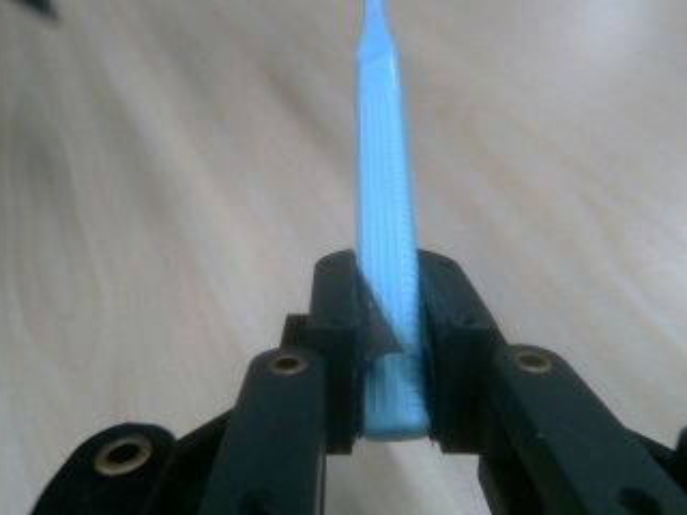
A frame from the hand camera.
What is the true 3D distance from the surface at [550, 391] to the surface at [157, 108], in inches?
9.1 inches

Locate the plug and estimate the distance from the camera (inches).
I can't find the plug in this picture.

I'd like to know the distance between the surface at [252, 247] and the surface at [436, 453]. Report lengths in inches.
3.8 inches

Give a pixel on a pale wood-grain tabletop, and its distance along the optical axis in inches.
[638, 162], 8.1 inches

